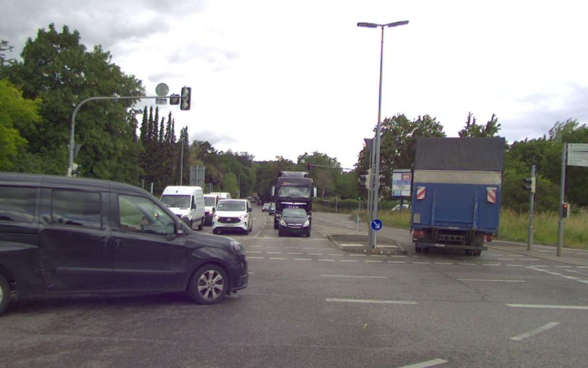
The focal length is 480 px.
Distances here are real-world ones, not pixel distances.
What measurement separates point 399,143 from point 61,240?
50.0 m

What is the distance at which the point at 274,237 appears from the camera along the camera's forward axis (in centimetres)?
2292

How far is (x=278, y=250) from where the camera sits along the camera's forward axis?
16.4 m

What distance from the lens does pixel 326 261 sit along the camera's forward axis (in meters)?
13.7

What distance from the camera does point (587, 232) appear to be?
30120mm

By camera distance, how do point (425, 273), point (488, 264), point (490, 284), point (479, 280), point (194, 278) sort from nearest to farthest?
point (194, 278), point (490, 284), point (479, 280), point (425, 273), point (488, 264)

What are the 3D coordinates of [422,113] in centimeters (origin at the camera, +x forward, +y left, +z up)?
(5403, -1349, 713)

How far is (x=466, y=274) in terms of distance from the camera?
1204 centimetres

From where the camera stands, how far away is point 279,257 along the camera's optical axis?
14.1 metres

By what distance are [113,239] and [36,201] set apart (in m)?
1.12

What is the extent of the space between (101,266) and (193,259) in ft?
4.39

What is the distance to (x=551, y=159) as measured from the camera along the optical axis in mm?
51550

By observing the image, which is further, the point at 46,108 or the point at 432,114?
the point at 432,114

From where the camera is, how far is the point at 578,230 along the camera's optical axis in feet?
98.4

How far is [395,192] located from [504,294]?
4459 cm

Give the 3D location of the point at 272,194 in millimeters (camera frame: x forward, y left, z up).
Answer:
(31964, 1441, -706)

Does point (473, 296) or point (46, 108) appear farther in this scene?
point (46, 108)

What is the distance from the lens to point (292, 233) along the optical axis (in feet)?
87.7

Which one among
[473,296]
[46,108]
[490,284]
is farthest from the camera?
[46,108]

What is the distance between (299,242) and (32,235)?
15274mm

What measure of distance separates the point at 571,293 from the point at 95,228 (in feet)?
28.4

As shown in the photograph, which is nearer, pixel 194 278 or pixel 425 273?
pixel 194 278

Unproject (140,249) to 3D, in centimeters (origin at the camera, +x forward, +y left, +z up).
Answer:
(657, 217, -88)
